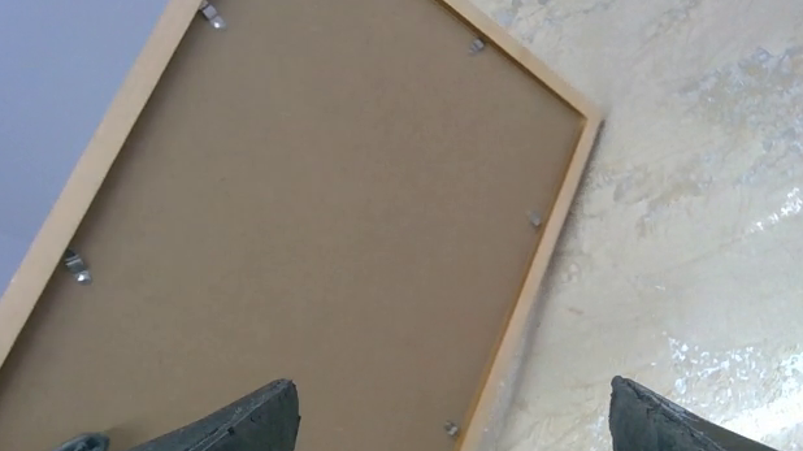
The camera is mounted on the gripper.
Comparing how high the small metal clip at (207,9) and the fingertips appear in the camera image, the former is higher.
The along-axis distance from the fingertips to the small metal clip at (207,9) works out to 281 mm.
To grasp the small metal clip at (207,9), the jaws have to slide left.
